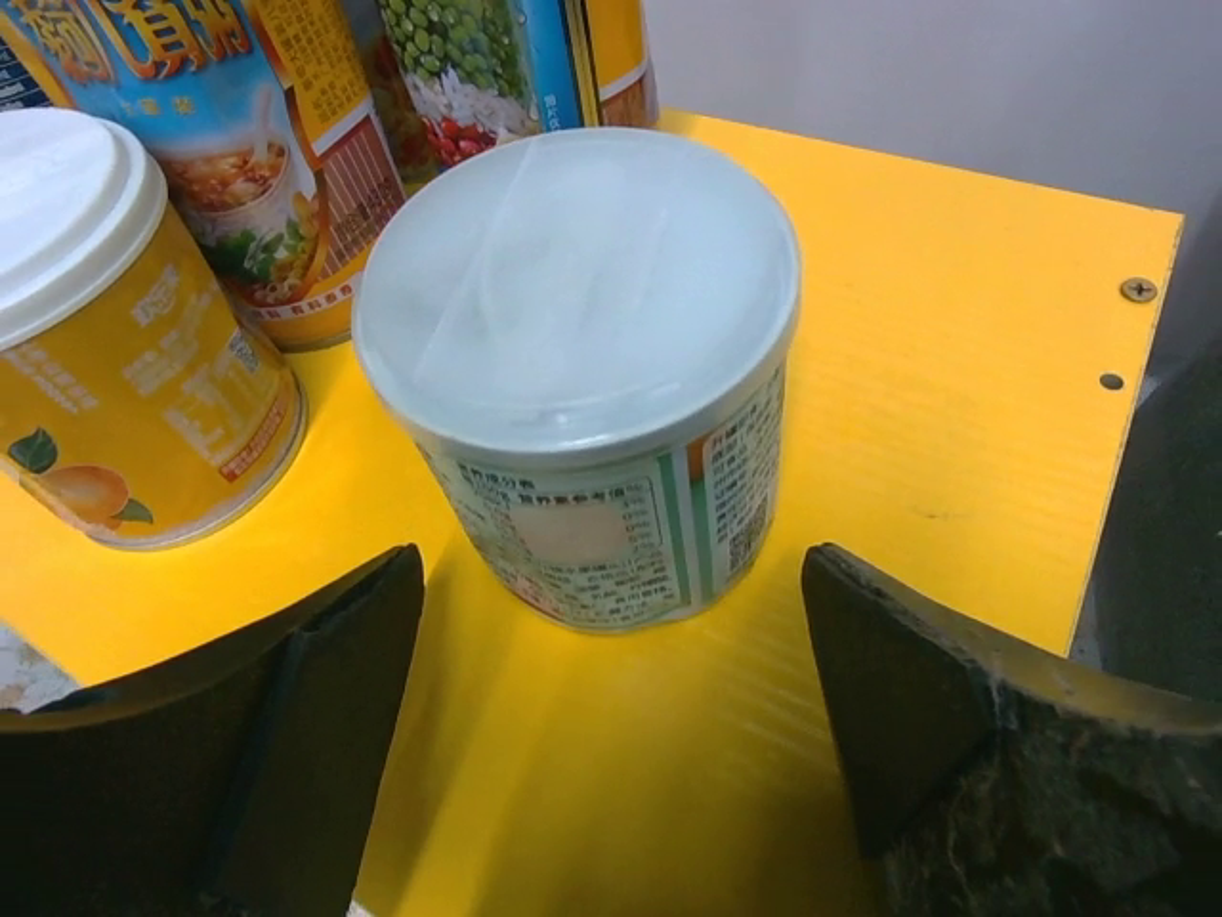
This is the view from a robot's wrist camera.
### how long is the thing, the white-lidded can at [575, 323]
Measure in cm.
Maybe 8.7 centimeters.

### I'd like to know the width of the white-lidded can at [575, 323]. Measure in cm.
About 6.2 centimeters.

